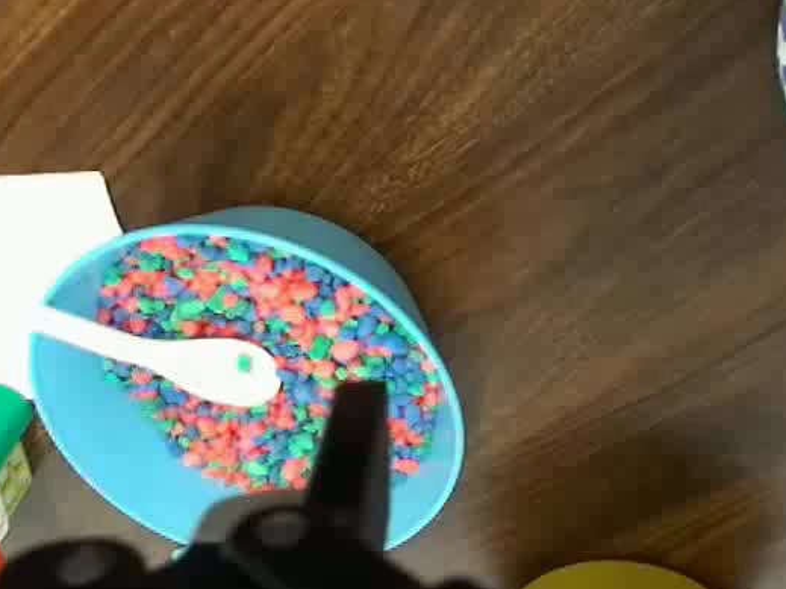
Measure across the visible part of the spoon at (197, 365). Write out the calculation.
Real span ≈ 8.5 cm
Endpoints: (65, 343), (279, 380)
Apparent span = √((279 − 65)² + (380 − 343)²) = 217 px
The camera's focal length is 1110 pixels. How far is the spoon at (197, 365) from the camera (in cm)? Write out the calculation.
Distance = focal length × real span ÷ apparent span = 1110 × 8.5 ÷ 217 = 43.5 cm
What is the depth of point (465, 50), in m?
0.407
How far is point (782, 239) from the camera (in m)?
0.433
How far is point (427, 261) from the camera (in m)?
0.465
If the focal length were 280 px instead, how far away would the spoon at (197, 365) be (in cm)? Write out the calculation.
Distance = focal length × real span ÷ apparent span = 280 × 8.5 ÷ 217 = 11.0 cm
